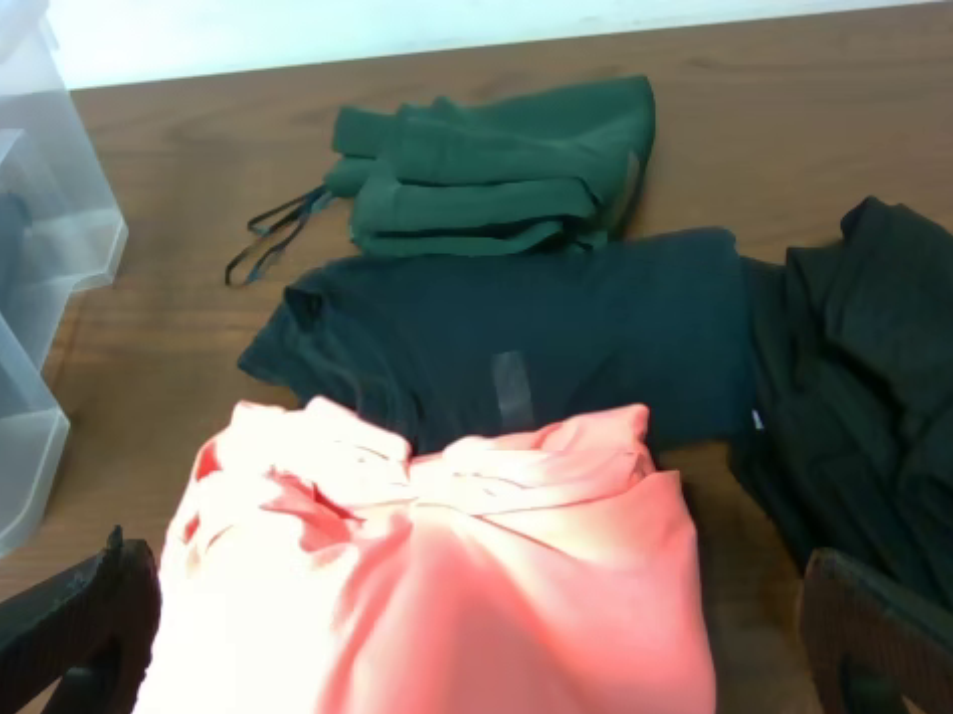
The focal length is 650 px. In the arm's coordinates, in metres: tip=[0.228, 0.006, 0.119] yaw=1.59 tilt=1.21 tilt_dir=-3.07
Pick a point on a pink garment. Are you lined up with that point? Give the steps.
Pink garment: at (457, 586)
Going straight down, the gripper lands: below the picture
Error right in the picture ≈ -0.018 m
Error up in the picture ≈ 0.045 m
Picture right, in the arm's axes = (cos(yaw), sin(yaw)) = (cos(1.59), sin(1.59)) = (-0.019, 1.000)
Picture up, in the arm's axes = (-sin(yaw), cos(yaw)) = (-1.000, -0.019)
Move = error right · picture right + error up · picture up = -0.018 · (-0.019, 1.000) + 0.045 · (-1.000, -0.019) = (-0.045, -0.019) m
Goal = tip + move = (0.228, 0.006) + (-0.045, -0.019) = (0.183, -0.013) m
Length of the move = √((-0.045)² + (-0.019)²) = 0.049 m
Lined up (within 0.02 m)? 0.049 ≥ 0.02, so no
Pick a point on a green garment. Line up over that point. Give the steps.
Green garment: at (511, 173)
Going straight down, the gripper lands: below the picture
Error right in the picture ≈ 0.006 m
Error up in the picture ≈ 0.228 m
Picture right, in the arm's axes = (cos(yaw), sin(yaw)) = (cos(1.59), sin(1.59)) = (-0.019, 1.000)
Picture up, in the arm's axes = (-sin(yaw), cos(yaw)) = (-1.000, -0.019)
Move = error right · picture right + error up · picture up = 0.006 · (-0.019, 1.000) + 0.228 · (-1.000, -0.019) = (-0.228, 0.002) m
Goal = tip + move = (0.228, 0.006) + (-0.228, 0.002) = (0.000, 0.008) m
Length of the move = √((-0.228)² + 0.002²) = 0.228 m
Already lined up (within 0.02 m)? 0.228 ≥ 0.02, so no
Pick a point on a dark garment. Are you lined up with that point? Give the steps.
Dark garment: at (489, 344)
Going straight down, the gripper lands: below the picture
Error right in the picture ≈ -0.007 m
Error up in the picture ≈ 0.145 m
Picture right, in the arm's axes = (cos(yaw), sin(yaw)) = (cos(1.59), sin(1.59)) = (-0.019, 1.000)
Picture up, in the arm's axes = (-sin(yaw), cos(yaw)) = (-1.000, -0.019)
Move = error right · picture right + error up · picture up = -0.007 · (-0.019, 1.000) + 0.145 · (-1.000, -0.019) = (-0.145, -0.010) m
Goal = tip + move = (0.228, 0.006) + (-0.145, -0.010) = (0.083, -0.004) m
Length of the move = √((-0.145)² + (-0.010)²) = 0.145 m
Lined up (within 0.02 m)? 0.145 ≥ 0.02, so no
